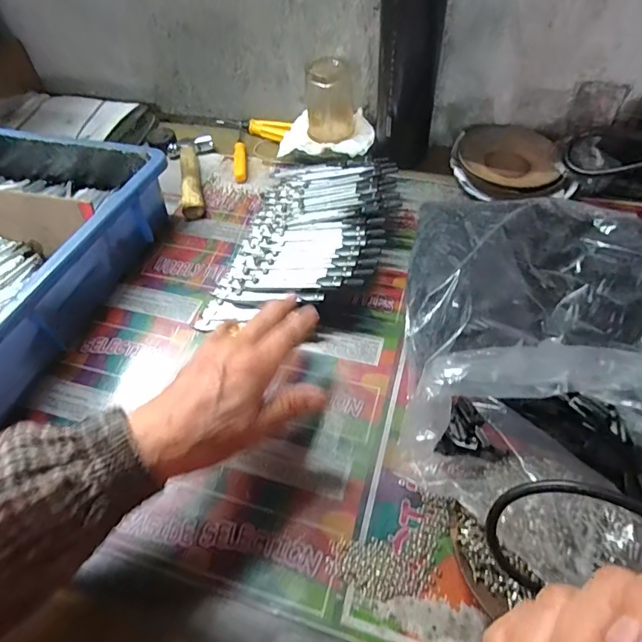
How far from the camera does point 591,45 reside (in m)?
0.462

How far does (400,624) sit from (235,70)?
61.9cm

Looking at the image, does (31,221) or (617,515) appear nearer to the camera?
(617,515)

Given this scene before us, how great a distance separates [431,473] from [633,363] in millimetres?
146

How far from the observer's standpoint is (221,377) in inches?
10.19

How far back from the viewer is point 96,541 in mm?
229

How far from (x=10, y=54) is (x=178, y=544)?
69.5 centimetres

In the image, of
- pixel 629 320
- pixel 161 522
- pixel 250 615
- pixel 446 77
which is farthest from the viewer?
pixel 446 77

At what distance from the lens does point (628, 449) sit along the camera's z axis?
0.960 feet

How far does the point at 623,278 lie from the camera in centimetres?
35.9

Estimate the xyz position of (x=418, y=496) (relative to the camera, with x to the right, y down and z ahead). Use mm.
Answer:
(68, 121, 303)

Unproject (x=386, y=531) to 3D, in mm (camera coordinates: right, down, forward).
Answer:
(43, 140, 291)

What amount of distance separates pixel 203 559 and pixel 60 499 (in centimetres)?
11.8

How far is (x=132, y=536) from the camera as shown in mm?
293

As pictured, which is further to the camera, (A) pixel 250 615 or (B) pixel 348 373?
(B) pixel 348 373

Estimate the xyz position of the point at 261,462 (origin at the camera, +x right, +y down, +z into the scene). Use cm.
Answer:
(-4.4, 10.5, 32.3)

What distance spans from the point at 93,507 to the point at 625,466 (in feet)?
1.051

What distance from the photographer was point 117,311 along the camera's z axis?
0.422 meters

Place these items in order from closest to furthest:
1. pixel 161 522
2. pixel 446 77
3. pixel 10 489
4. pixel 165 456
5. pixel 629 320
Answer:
pixel 10 489, pixel 165 456, pixel 161 522, pixel 629 320, pixel 446 77

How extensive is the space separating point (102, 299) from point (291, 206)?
21.5cm

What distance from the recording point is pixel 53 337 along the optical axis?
377 millimetres

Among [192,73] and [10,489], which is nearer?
[10,489]

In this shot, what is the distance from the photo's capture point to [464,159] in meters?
0.510
